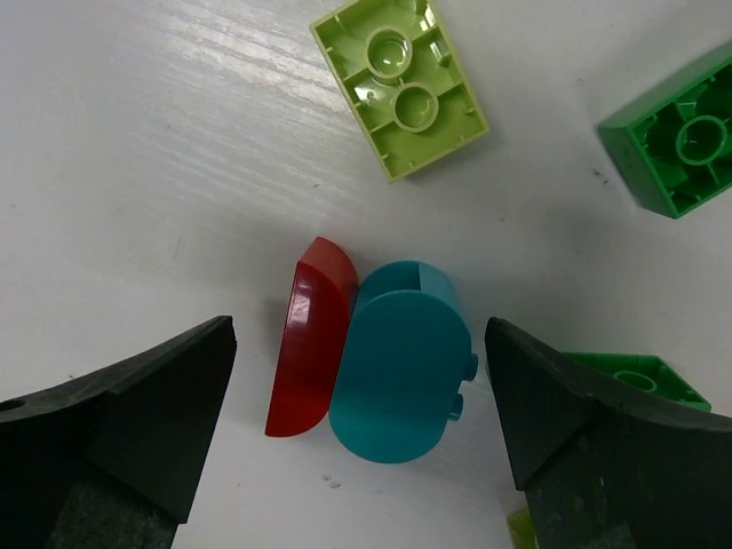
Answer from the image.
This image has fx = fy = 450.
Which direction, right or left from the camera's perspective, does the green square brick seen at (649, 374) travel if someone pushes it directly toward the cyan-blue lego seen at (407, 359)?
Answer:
left
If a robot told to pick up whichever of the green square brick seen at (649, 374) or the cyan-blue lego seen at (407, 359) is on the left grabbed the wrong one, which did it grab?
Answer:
the green square brick
